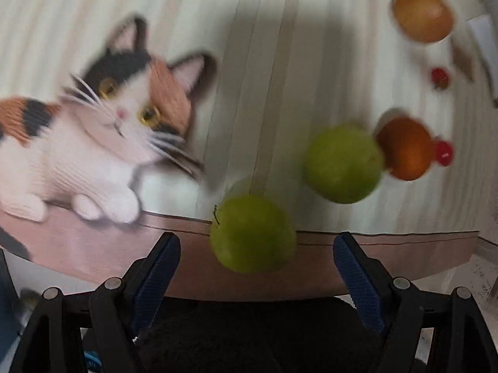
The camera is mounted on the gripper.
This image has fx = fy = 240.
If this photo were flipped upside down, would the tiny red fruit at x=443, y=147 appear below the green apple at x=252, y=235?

Yes.

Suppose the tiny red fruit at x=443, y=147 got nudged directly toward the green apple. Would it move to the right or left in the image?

Left.

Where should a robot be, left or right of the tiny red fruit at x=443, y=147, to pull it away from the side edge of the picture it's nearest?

Left.

